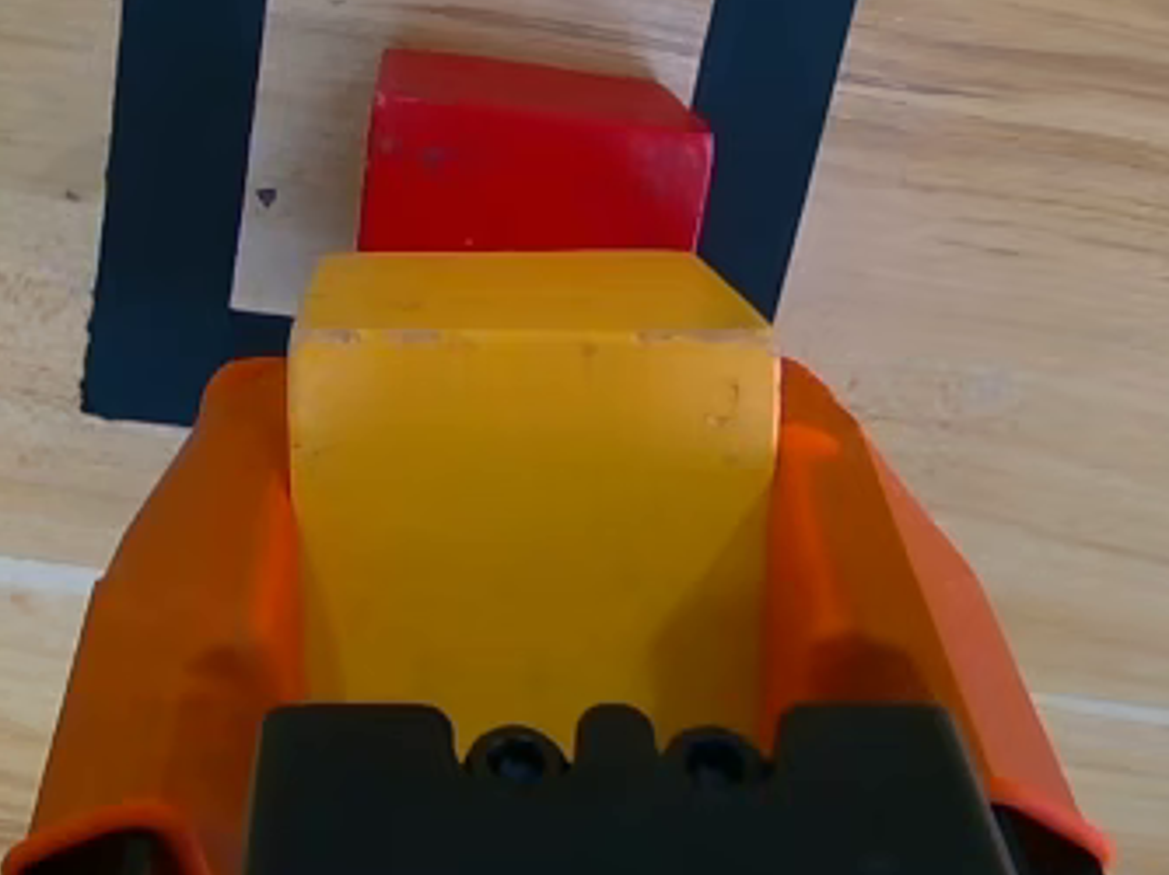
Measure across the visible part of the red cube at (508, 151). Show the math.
Real span ~ 4.0 cm
Edges: (370, 150), (713, 153)
Span in the image = sqrt((713 - 370)**2 + (153 - 150)**2) = 343 px
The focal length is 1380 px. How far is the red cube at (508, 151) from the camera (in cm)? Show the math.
Depth = focal length * real span / span in the image = 1380 * 4.0 / 343 = 16.1 cm
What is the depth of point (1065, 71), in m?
0.198
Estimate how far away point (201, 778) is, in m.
0.094
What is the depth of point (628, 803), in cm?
7.7
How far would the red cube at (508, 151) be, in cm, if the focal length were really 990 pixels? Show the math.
Depth = focal length * real span / span in the image = 990 * 4.0 / 343 = 11.5 cm
